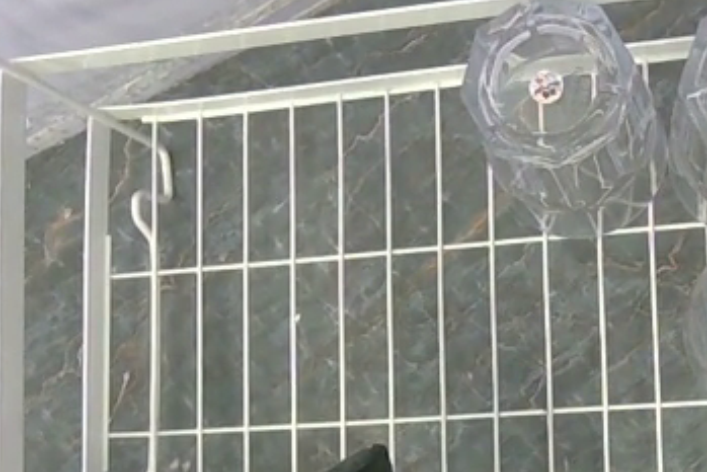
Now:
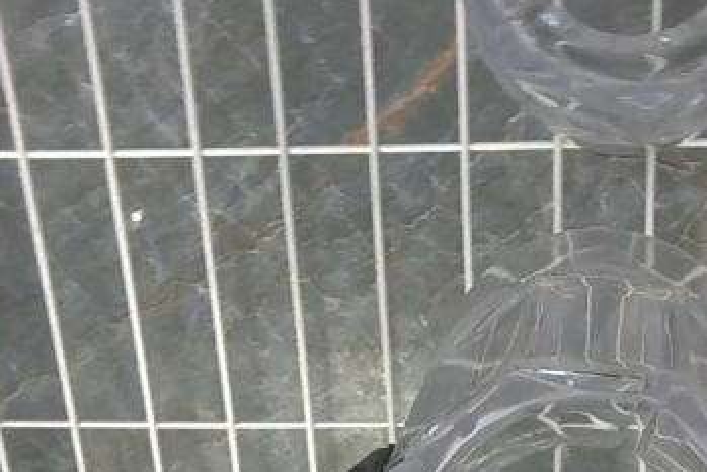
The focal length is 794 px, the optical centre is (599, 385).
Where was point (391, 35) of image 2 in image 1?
[456, 202]
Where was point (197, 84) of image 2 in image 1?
[342, 237]
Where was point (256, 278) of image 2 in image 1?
[365, 352]
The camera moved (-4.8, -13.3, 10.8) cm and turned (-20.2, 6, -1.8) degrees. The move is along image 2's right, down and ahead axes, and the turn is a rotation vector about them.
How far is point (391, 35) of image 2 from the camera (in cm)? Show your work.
Same point in image 1: (456, 202)
Lens distortion: small
With the camera's turn undone = (456, 202) rotated by (20.2, -6, 1.8) degrees = (347, -152)
Shift in y = -152 − 35 = -187 px
Pixels from centre = -152 − 385 = -537 px
Depth = (focal length × move down − pixels from centre × move ahead) ÷ shift = (794 × (-13.3) − (-537) × 10.8) ÷ (-187) = (-10560.2 − (-5799.6)) ÷ (-187) = -4760.6 ÷ (-187) = 25.5 cm
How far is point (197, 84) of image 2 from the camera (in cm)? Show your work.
Same point in image 1: (342, 237)
Lens distortion: small
With the camera's turn undone = (342, 237) rotated by (20.2, -6, 1.8) degrees = (209, -115)
Shift in y = -115 − 84 = -199 px
Pixels from centre = -115 − 385 = -500 px
Depth = (focal length × move down − pixels from centre × move ahead) ÷ shift = (794 × (-13.3) − (-500) × 10.8) ÷ (-199) = (-10560.2 − (-5400)) ÷ (-199) = -5160.2 ÷ (-199) = 25.9 cm
